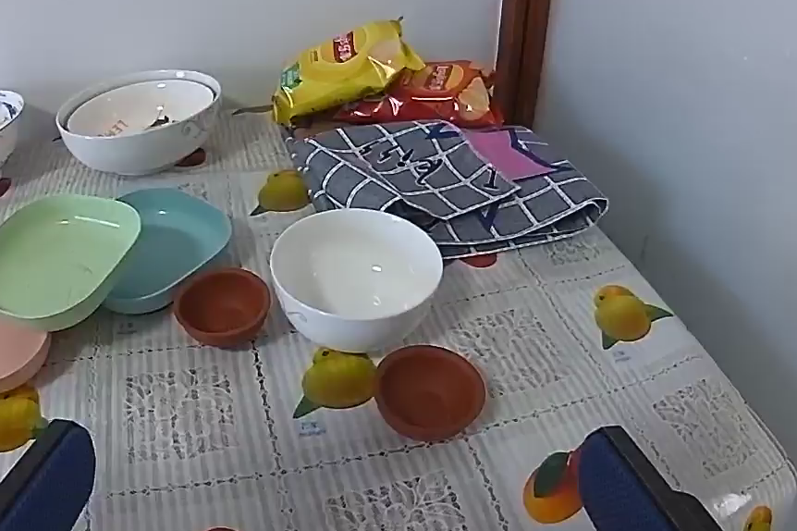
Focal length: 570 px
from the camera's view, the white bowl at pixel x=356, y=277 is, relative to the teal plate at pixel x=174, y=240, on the right.
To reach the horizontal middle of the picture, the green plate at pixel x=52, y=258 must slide right.
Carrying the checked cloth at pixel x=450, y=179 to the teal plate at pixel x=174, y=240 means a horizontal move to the left in the frame.
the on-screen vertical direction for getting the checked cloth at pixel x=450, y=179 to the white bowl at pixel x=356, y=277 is down
